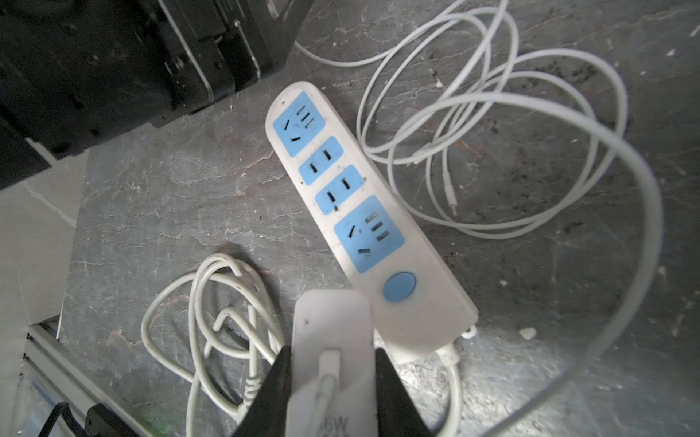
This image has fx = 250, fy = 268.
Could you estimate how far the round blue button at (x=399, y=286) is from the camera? 13.8 centimeters
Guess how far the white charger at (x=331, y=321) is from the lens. 8.7 centimeters
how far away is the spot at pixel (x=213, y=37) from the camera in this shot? 10.2 centimeters
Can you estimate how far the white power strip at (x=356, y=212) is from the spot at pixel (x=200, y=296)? 16.6 centimeters
